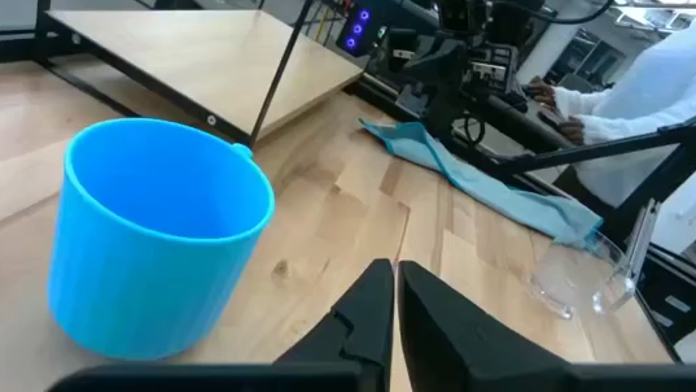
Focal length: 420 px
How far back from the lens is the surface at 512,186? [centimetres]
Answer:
I'd estimate 78.1 centimetres.
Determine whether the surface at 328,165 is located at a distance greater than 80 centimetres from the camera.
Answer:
no
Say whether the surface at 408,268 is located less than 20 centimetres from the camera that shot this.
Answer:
yes
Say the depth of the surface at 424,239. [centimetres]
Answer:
Roughly 46.3 centimetres.
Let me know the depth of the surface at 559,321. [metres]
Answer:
It's roughly 0.462 metres from the lens.
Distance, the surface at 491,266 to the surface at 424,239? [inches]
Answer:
I'd say 3.7 inches.
